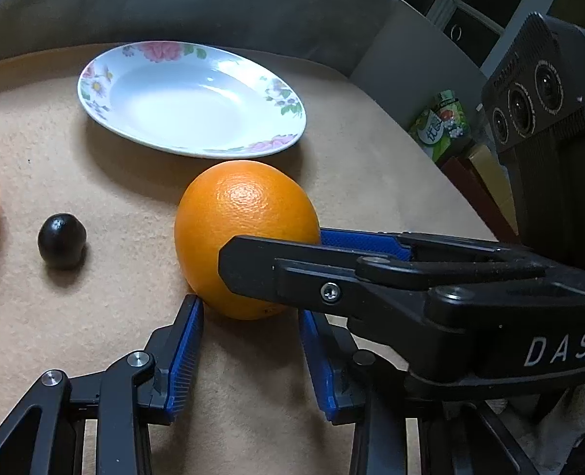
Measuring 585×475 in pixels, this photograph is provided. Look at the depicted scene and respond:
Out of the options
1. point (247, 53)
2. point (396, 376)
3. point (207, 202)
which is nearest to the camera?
point (396, 376)

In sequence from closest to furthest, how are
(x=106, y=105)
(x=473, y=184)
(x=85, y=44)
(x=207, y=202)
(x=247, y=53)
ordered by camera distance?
(x=207, y=202), (x=106, y=105), (x=85, y=44), (x=247, y=53), (x=473, y=184)

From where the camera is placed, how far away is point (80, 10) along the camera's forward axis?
0.491 feet

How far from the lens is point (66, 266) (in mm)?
108

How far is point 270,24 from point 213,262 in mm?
327

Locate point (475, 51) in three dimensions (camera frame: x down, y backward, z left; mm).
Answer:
(-1218, -1451, -1301)

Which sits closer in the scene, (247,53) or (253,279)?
(253,279)

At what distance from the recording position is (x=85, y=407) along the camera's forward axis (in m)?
0.056

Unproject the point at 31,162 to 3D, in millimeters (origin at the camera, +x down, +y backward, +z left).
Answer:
(-46, -128, 160)

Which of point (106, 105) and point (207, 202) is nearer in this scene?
point (207, 202)

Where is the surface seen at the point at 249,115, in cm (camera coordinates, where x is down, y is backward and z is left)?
(-10.3, -23.5, 3.5)

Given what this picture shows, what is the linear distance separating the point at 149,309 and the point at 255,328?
51 millimetres

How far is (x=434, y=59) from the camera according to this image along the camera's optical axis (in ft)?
1.711

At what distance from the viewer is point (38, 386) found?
0.166 feet

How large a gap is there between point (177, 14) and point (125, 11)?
5.6 centimetres

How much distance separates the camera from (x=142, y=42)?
8.07 inches

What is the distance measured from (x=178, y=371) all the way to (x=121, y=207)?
0.356 ft

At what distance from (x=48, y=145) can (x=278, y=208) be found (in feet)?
0.537

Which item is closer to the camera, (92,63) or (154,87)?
(92,63)

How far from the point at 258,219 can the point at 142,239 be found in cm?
7.5

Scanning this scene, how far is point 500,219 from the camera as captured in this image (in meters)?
0.640

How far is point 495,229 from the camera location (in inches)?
25.89

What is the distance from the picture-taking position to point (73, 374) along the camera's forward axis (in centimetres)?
8.8
